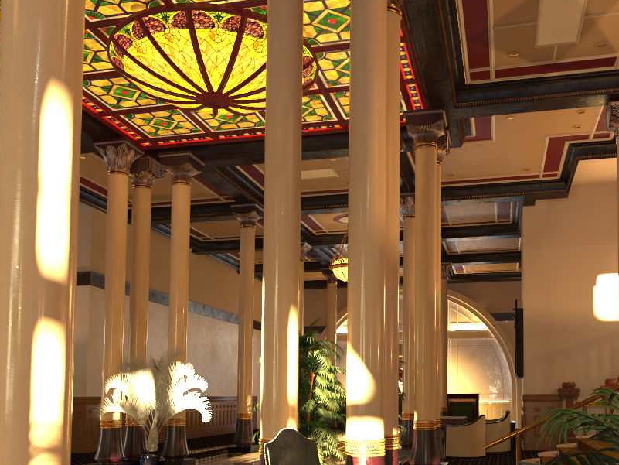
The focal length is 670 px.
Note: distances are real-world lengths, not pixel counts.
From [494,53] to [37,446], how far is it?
8.91 meters

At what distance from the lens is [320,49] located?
10.1m

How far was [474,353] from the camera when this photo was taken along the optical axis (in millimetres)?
26538

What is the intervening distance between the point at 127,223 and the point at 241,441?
22.4ft

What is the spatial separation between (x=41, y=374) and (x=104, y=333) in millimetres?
9627

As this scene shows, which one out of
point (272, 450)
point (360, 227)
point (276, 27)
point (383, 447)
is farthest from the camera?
point (276, 27)

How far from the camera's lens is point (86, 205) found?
1710 cm

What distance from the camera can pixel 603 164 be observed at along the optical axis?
1475 cm

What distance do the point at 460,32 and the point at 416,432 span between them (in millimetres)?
5823

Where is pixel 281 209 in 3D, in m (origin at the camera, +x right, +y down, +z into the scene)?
(-0.26, -0.20, 6.44)

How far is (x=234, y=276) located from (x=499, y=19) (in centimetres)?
1733

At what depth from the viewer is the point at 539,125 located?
41.1ft

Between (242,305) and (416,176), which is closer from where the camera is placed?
(416,176)

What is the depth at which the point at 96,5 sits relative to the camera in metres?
9.24

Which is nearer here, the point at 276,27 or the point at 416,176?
the point at 276,27

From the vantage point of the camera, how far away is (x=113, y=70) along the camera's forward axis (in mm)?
10885

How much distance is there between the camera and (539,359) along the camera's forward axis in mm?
15449

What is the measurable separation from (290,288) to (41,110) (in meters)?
3.45

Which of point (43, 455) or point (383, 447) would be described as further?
point (383, 447)

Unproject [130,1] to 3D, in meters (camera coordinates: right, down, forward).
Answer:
(-2.22, -2.77, 9.14)

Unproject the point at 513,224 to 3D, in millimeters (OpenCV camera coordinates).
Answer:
(5789, -230, 19126)

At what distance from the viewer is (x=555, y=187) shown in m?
15.4

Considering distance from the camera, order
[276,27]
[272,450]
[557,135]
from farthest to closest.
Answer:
[557,135], [276,27], [272,450]
